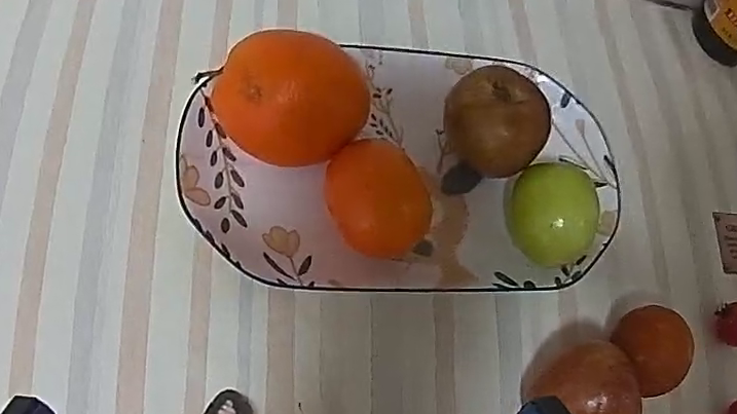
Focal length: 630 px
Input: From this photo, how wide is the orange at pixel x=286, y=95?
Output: My estimate is 7.9 cm.
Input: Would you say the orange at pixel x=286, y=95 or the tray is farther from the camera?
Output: The tray is the farther one.
